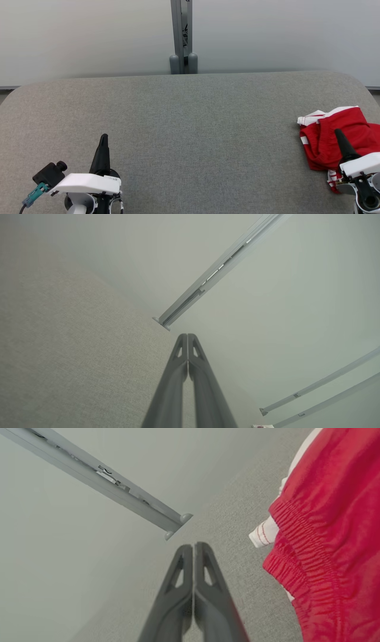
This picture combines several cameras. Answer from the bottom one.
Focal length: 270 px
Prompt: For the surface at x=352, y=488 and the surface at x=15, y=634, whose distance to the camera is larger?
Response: the surface at x=15, y=634

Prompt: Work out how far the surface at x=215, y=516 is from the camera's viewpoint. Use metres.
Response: 0.384 metres

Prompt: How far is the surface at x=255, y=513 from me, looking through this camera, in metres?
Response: 0.310 metres

